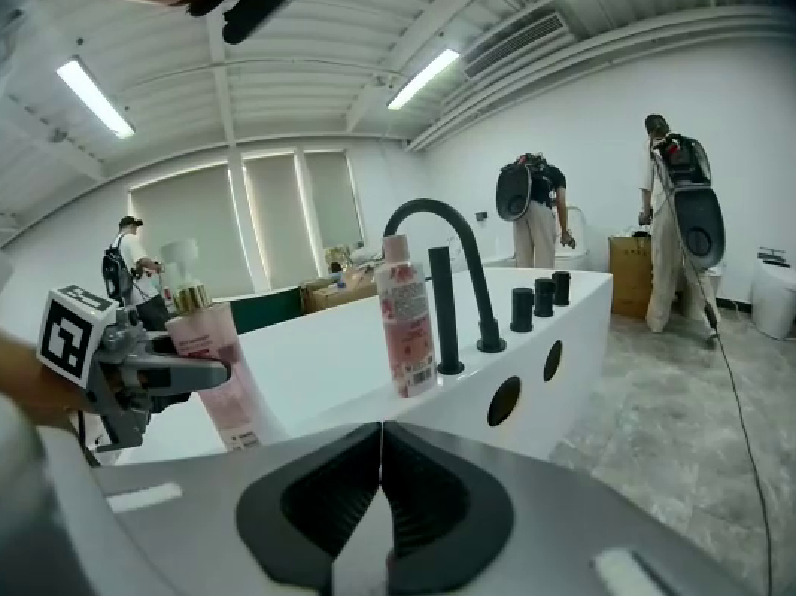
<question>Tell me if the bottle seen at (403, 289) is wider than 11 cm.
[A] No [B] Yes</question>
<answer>A</answer>
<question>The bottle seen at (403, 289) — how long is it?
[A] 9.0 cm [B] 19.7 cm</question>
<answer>B</answer>
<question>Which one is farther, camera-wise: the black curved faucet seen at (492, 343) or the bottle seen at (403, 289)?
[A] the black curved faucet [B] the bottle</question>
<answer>A</answer>
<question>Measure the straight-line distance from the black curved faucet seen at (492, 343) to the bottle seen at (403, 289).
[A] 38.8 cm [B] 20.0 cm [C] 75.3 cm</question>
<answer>B</answer>
